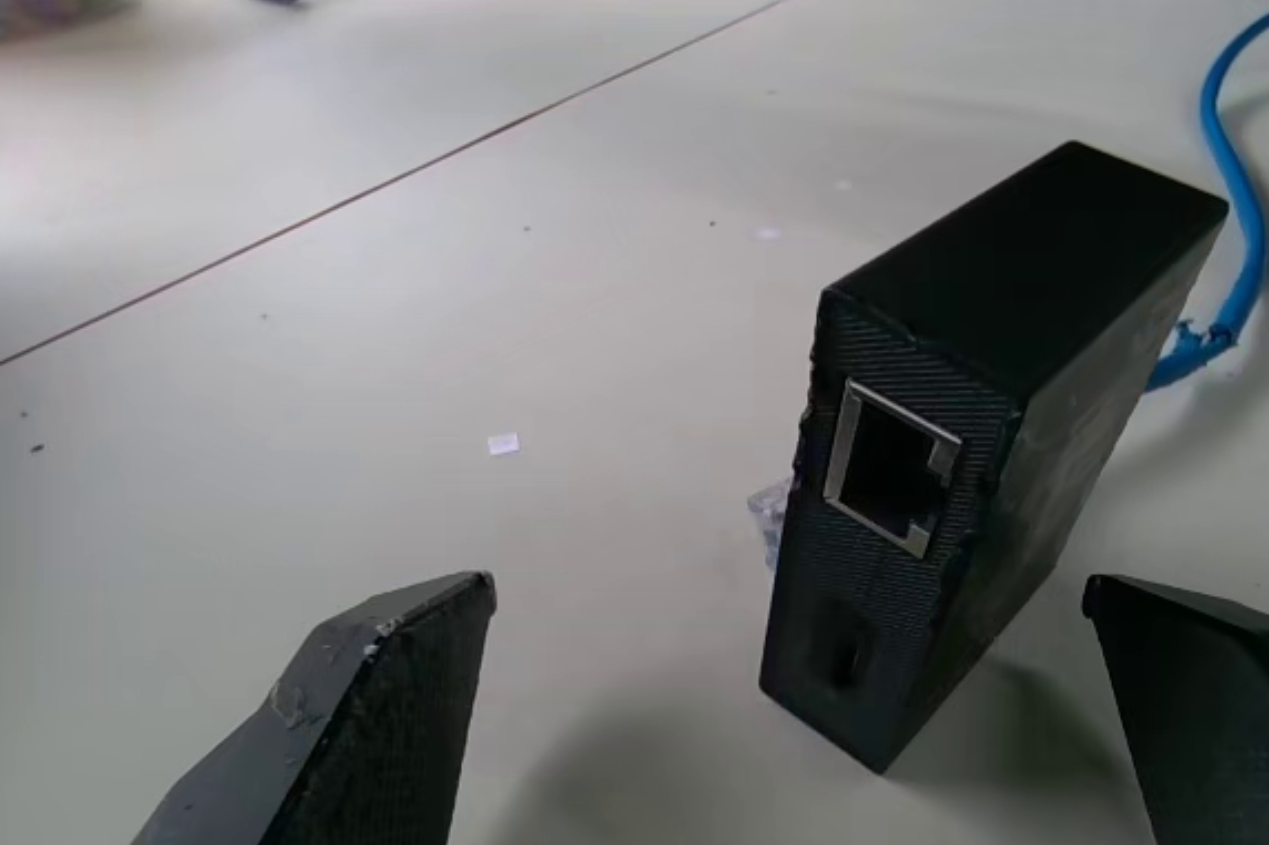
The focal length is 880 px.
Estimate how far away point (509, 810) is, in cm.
10.1
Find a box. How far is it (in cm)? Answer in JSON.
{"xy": [999, 420], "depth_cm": 7.1}
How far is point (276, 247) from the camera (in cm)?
19.6
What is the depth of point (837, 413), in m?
0.081
